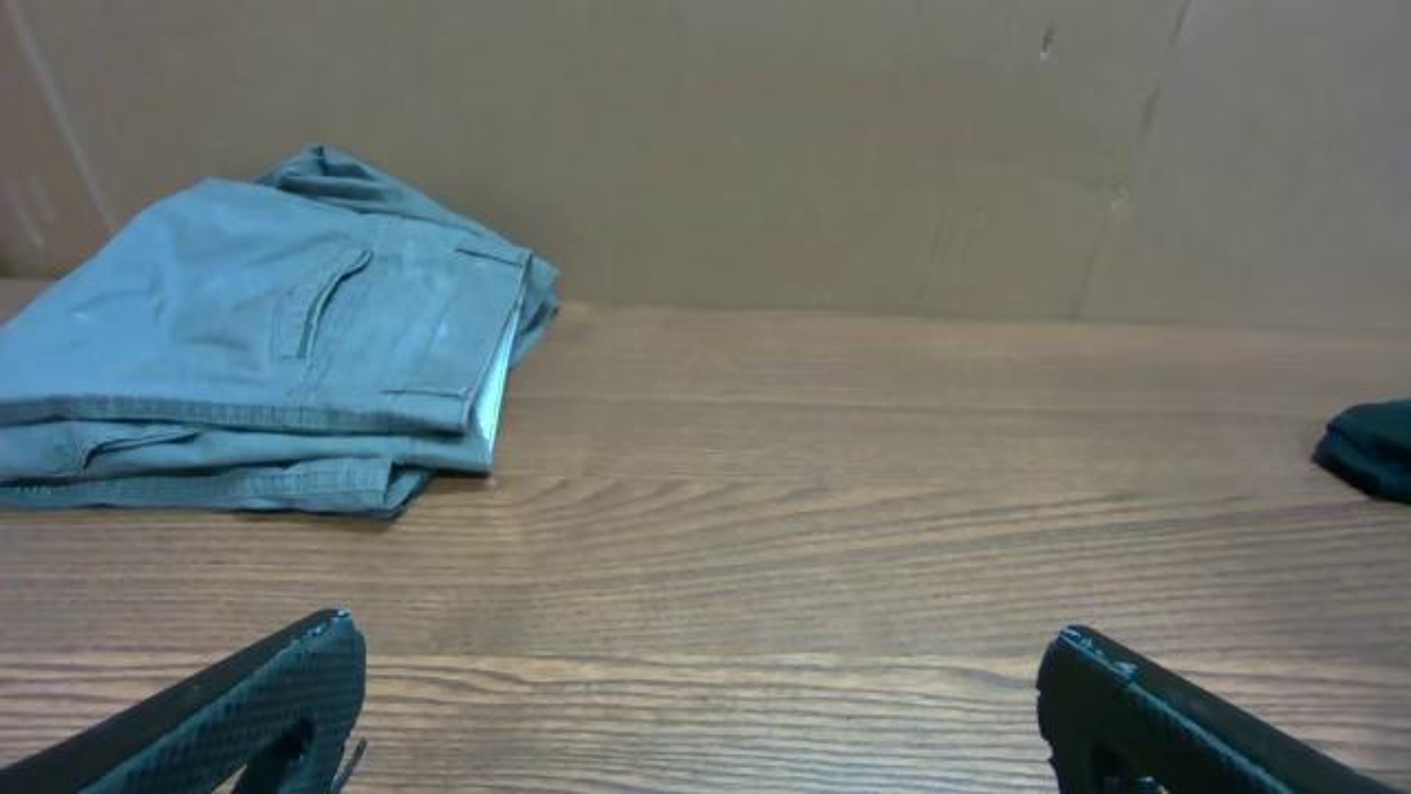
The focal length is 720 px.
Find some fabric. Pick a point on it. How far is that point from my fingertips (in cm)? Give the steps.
Where the fingertips would meet: at (701, 652), depth ≈ 9.5 cm
Fabric: at (1363, 448), depth ≈ 43.2 cm
Forward = object depth - fingertip depth = 43.2 - 9.5 = 33.7 cm
Right of the fingertips ≈ 40.0 cm
Down from the fingertips ≈ -0.3 cm
Straight-line distance = √(forward² + right² + down²) = √(33.7² + 40.0² + (-0.3)²) = 52.3 cm
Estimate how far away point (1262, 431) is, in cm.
48.9
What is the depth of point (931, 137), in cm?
55.1
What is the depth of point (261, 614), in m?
0.303
